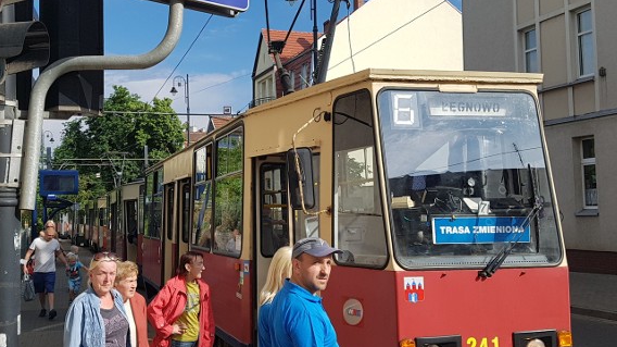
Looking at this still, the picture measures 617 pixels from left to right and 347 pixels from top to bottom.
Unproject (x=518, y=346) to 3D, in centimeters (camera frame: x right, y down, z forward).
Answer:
(148, 122, 562)

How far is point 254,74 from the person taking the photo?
2233 inches

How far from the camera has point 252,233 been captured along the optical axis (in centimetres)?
785

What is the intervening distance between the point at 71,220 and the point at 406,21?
32681mm

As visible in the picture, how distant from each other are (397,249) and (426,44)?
37.3m

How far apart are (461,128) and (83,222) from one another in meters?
43.6

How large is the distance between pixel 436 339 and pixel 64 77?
3085 mm

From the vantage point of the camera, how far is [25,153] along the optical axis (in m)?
3.72

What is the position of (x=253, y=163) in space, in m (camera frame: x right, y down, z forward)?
(-0.56, -0.10, 7.93)

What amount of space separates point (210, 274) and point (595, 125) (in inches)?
529

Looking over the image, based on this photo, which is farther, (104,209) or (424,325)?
(104,209)

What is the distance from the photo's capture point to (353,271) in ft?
19.3

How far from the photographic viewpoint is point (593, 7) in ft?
64.9

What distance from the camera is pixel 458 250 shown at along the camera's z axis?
223 inches

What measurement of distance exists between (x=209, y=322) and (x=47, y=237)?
820 centimetres

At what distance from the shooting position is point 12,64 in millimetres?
3539

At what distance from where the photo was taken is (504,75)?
615 cm

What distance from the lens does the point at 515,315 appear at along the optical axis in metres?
5.67

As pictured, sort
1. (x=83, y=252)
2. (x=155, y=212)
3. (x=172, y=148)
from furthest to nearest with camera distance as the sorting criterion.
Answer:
(x=172, y=148) → (x=83, y=252) → (x=155, y=212)

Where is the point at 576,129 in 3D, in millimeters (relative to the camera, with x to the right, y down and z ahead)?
(6808, -1114, 20256)

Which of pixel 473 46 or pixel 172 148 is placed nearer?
pixel 473 46

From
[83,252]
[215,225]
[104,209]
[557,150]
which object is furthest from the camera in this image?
[83,252]

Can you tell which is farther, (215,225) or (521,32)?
(521,32)
